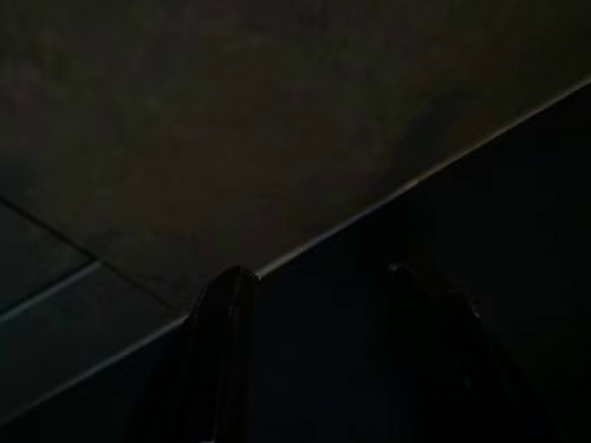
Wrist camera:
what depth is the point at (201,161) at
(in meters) ~0.388 meters
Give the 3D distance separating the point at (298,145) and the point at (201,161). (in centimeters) ~9.5 centimeters
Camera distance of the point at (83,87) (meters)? ~0.273 meters
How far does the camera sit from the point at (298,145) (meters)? ~0.447 meters
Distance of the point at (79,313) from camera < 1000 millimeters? yes
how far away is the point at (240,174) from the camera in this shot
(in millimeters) ~437 millimeters
